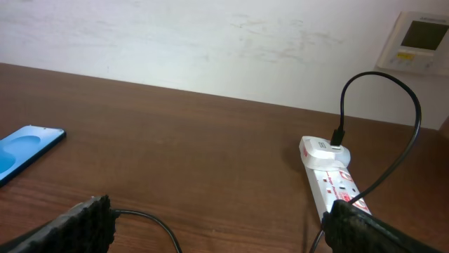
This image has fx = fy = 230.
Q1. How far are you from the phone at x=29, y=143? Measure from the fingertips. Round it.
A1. 40 cm

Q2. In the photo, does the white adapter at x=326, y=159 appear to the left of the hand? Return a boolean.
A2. false

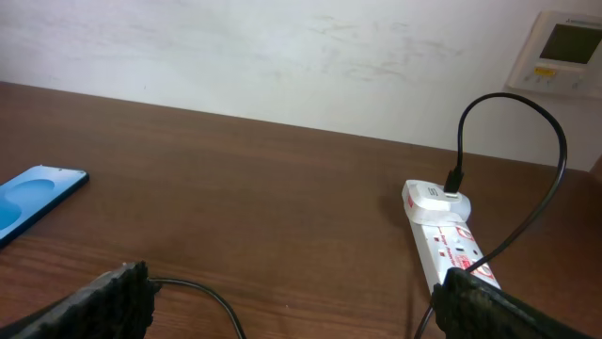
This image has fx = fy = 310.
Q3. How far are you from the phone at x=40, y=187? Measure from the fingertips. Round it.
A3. 40 cm

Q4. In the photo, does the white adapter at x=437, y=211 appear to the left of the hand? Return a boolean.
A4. false

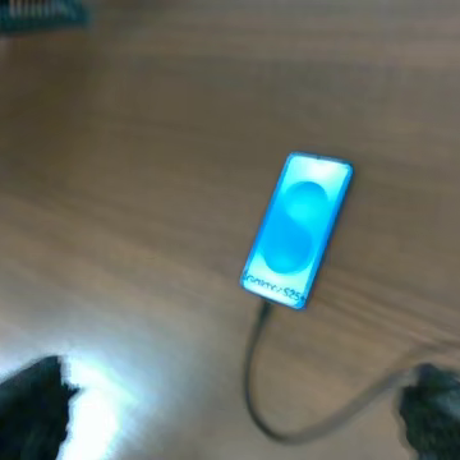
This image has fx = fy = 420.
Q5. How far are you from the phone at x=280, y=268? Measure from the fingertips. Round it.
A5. 33 cm

